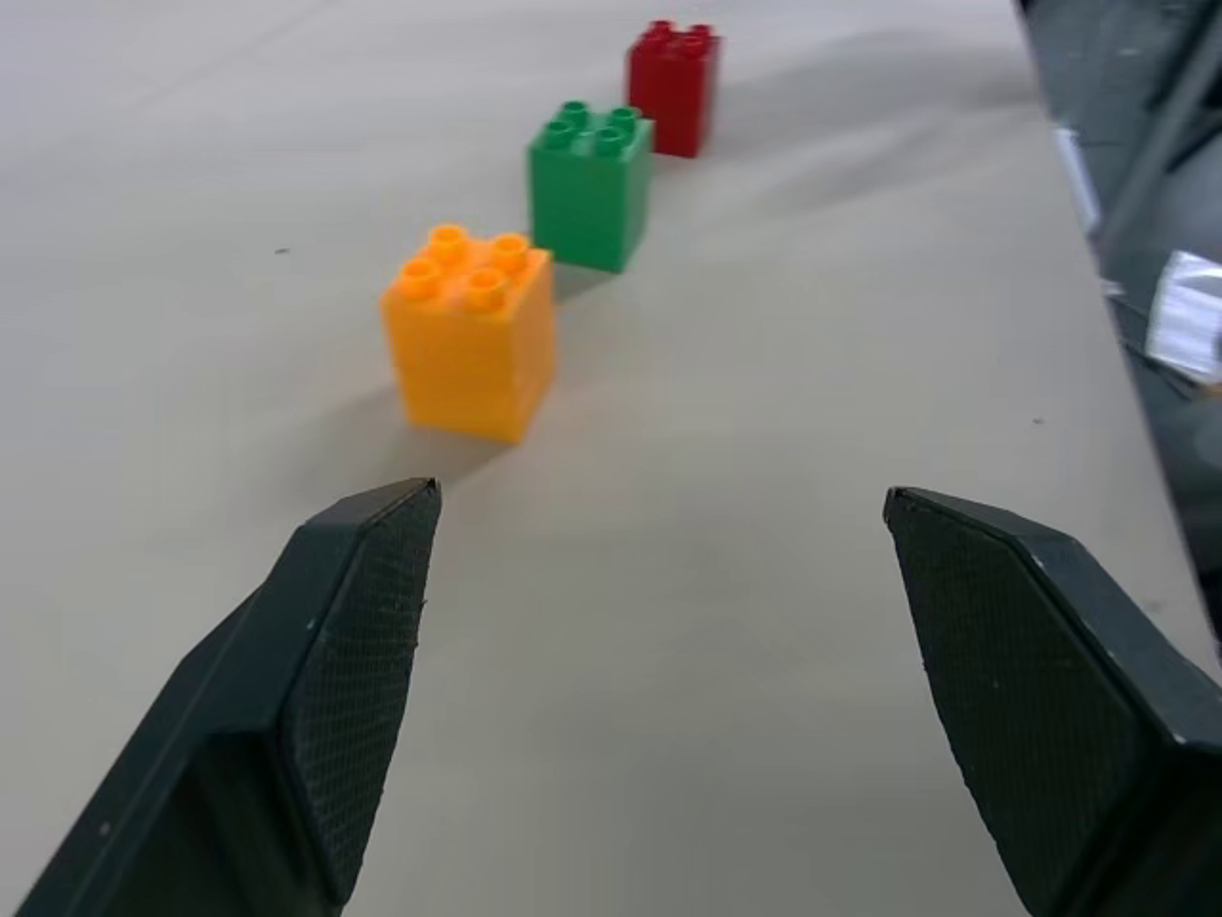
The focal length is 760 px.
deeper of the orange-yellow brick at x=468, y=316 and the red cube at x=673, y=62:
The red cube
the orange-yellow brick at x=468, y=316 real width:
4.2 cm
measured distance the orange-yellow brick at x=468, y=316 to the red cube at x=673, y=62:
16.8 cm
